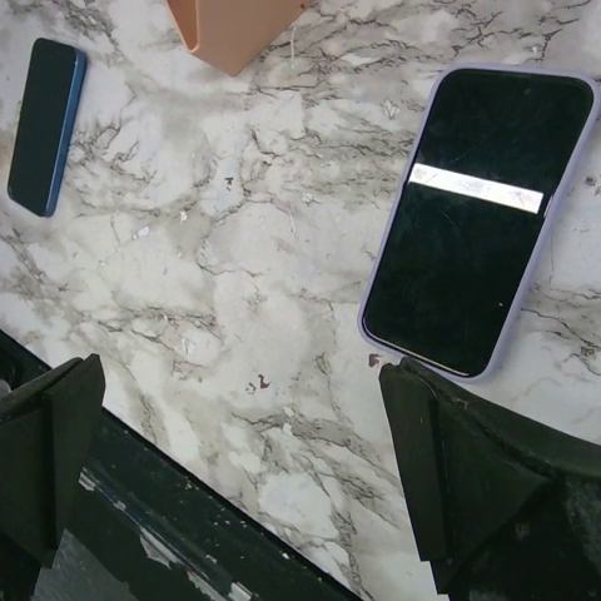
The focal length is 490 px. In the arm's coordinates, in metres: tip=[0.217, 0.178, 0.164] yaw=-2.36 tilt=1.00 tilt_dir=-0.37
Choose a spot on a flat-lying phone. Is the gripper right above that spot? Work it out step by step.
Flat-lying phone: at (503, 132)
Going straight down, the gripper lands at: (393, 339)
Offset right in the image ≈ 0.058 m
Offset up in the image ≈ 0.099 m
Image right, in the arm's axes = (cos(yaw), sin(yaw)) = (cos(-2.36), sin(-2.36)) = (-0.710, -0.704)
Image up, in the arm's axes = (-sin(yaw), cos(yaw)) = (0.704, -0.710)
Move = offset right × image right + offset up × image up = 0.058 × (-0.710, -0.704) + 0.099 × (0.704, -0.710) = (0.029, -0.111) m
Target = tip + move = (0.217, 0.178) + (0.029, -0.111) = (0.246, 0.067) m
Length of the move = √(0.029² + (-0.111)²) = 0.115 m
Lined up (within 0.02 m)? 0.115 ≥ 0.02, so no
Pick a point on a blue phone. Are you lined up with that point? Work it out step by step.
Blue phone: at (55, 74)
Going straight down, the gripper lands at: (393, 339)
Offset right in the image ≈ -0.284 m
Offset up in the image ≈ 0.222 m
Image right, in the arm's axes = (cos(yaw), sin(yaw)) = (cos(-2.36), sin(-2.36)) = (-0.710, -0.704)
Image up, in the arm's axes = (-sin(yaw), cos(yaw)) = (0.704, -0.710)
Move = offset right × image right + offset up × image up = -0.284 × (-0.710, -0.704) + 0.222 × (0.704, -0.710) = (0.358, 0.042) m
Target = tip + move = (0.217, 0.178) + (0.358, 0.042) = (0.575, 0.220) m
Length of the move = √(0.358² + 0.042²) = 0.360 m
Lined up (within 0.02 m)? 0.360 ≥ 0.02, so no
